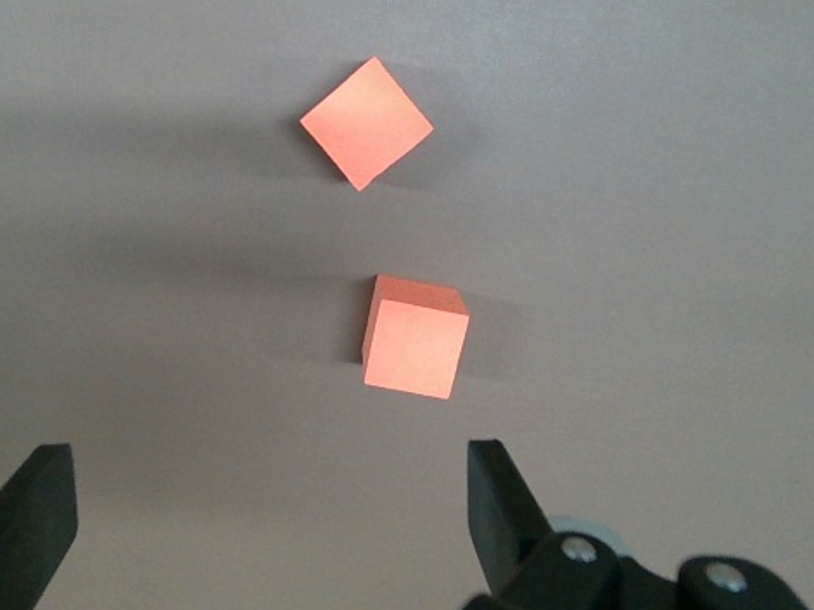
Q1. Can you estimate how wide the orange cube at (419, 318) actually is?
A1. I'd say 6.4 centimetres.

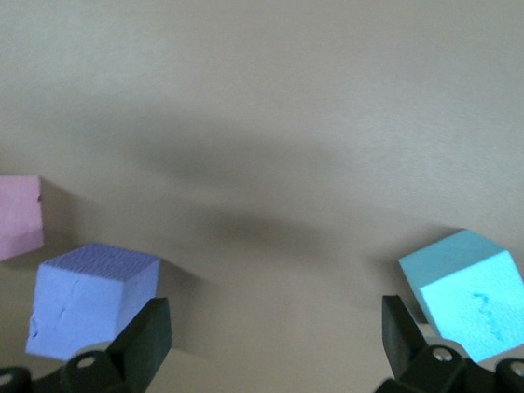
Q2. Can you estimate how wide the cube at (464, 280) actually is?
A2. I'd say 6.2 centimetres.

